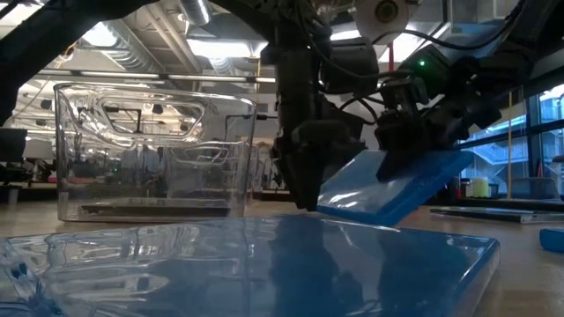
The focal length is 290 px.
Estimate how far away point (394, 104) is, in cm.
39.0
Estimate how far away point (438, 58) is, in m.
0.43
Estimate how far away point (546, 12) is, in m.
0.39
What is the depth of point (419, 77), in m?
0.33
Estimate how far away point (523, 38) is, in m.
0.39
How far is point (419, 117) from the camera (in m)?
0.37
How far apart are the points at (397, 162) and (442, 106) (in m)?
0.12
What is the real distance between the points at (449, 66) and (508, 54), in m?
0.07
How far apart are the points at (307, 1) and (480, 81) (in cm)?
26.9
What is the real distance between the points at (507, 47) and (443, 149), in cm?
16.8
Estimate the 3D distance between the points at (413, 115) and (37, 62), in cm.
50.7
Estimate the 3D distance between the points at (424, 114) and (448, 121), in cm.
3.2
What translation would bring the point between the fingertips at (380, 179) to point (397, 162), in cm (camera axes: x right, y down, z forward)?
1.7, -2.1, -0.8
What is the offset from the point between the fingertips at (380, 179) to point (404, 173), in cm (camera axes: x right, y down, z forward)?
3.0, -0.7, -0.2
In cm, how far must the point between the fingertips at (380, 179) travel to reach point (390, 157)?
3.1
